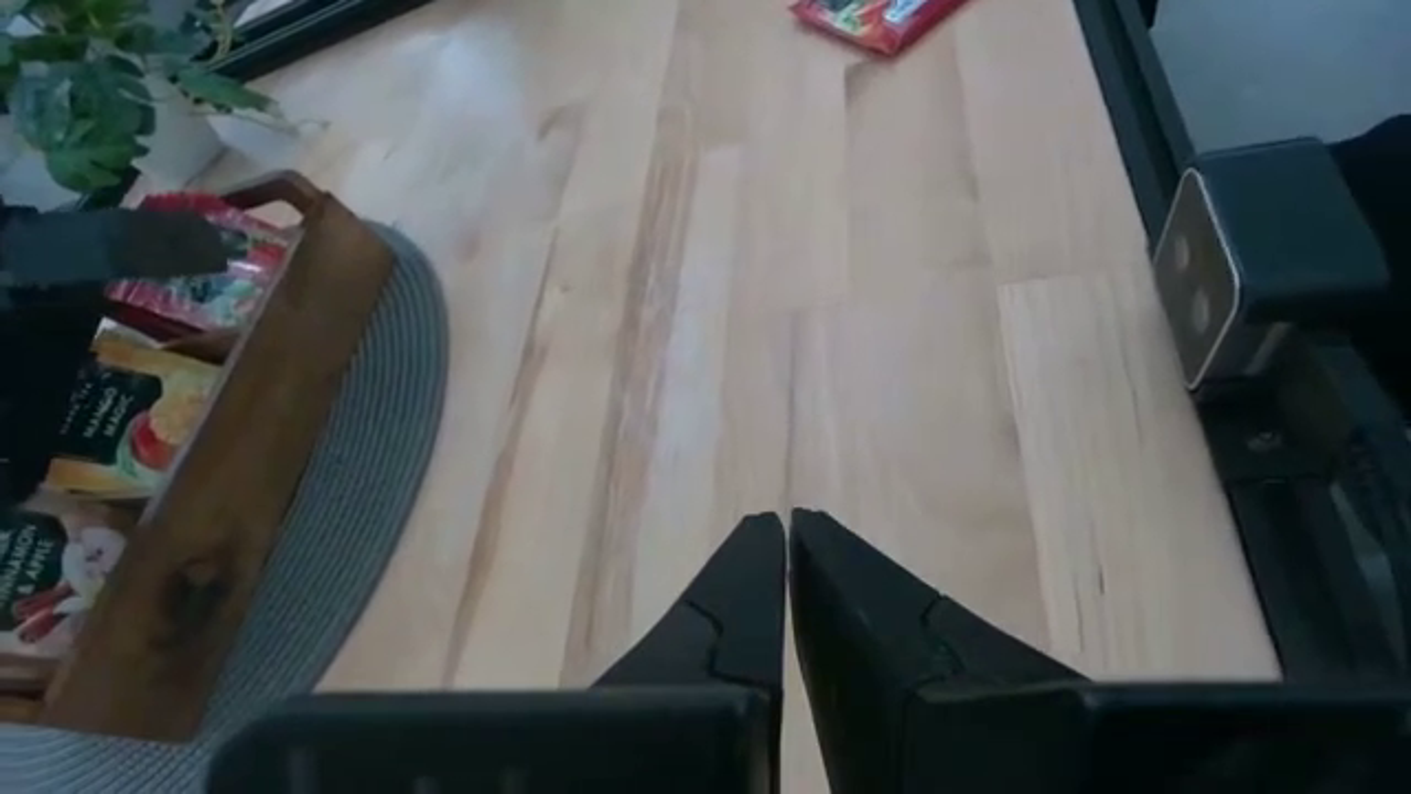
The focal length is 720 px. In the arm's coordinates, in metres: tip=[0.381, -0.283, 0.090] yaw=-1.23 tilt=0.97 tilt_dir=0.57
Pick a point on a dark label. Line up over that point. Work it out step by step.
Dark label: pixel (115, 393)
Going straight down, the gripper lands at: (868, 669)
Error right in the picture: about -0.299 m
Error up in the picture: about 0.128 m
Picture right, in the arm's axes = (cos(yaw), sin(yaw)) = (cos(-1.23), sin(-1.23)) = (0.334, -0.942)
Picture up, in the arm's axes = (-sin(yaw), cos(yaw)) = (0.942, 0.334)
Move = error right * picture right + error up * picture up = -0.299 * (0.334, -0.942) + 0.128 * (0.942, 0.334) = (0.021, 0.324) m
Goal = tip + move = (0.381, -0.283) + (0.021, 0.324) = (0.402, 0.041) m
Distance to move = sqrt(0.021^2 + 0.324^2) = 0.325 m
Lined up already (within 0.02 m)? 0.325 >= 0.02, so no
